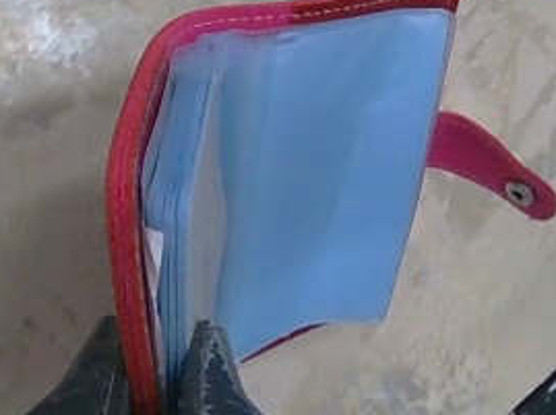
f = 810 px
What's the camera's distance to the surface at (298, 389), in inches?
10.2 inches

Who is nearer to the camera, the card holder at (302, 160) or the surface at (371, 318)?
the card holder at (302, 160)

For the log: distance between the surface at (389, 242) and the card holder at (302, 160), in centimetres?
4.0 centimetres

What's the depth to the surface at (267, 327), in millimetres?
202 millimetres

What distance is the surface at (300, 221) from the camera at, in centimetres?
19.0 centimetres

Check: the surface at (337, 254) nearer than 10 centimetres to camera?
no

